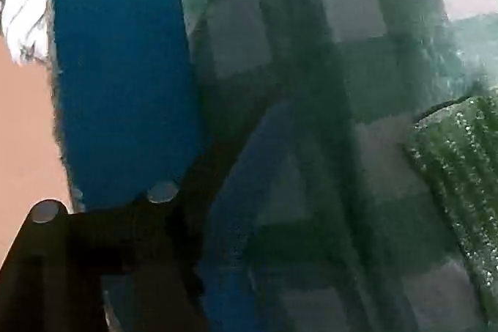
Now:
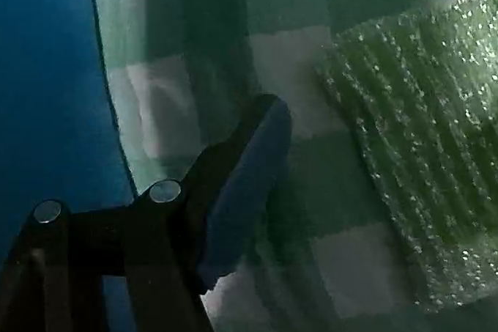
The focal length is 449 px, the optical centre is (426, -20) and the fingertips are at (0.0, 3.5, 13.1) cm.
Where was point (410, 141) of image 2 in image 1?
[481, 196]
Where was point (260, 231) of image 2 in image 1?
[358, 275]
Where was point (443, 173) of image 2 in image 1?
out of view
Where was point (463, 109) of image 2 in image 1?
out of view
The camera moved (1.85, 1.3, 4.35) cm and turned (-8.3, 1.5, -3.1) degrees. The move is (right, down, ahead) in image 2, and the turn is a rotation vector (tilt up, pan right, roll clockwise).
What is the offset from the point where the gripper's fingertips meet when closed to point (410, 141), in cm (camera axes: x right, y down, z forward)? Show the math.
Match in image 1: (481, 196)
Lens distortion: too large to triangulate
Depth ≈ 13.6 cm
Right of the camera ≈ -0.5 cm
Down from the camera ≈ 5.1 cm
Offset = (right, down, depth) - fingertips = (-0.5, 5.1, 13.6) - (0.0, 3.5, 13.1) = (-0.5, 1.6, 0.5) cm
Is that point where the fingertips would close? maybe
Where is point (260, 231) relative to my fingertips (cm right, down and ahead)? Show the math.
Match in image 1: (358, 275)
Lens distortion: too large to triangulate
Depth ≈ 12.8 cm
Right of the camera ≈ -5.7 cm
Down from the camera ≈ 8.5 cm
Offset = (right, down, depth) - fingertips = (-5.7, 8.5, 12.8) - (0.0, 3.5, 13.1) = (-5.7, 5.0, -0.3) cm
Is that point where the fingertips would close? no
